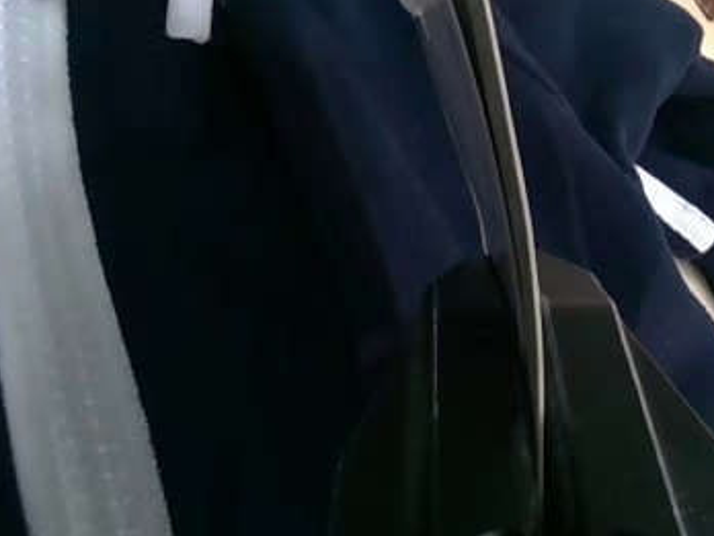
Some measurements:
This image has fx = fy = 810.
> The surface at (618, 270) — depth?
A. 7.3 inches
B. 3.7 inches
A. 7.3 inches
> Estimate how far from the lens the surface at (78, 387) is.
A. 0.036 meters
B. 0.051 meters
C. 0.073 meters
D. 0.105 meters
D. 0.105 meters
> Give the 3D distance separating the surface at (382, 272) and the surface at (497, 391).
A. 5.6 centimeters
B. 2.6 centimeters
A. 5.6 centimeters
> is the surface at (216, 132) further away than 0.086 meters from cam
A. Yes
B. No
A. Yes
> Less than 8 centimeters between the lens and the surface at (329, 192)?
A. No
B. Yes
A. No
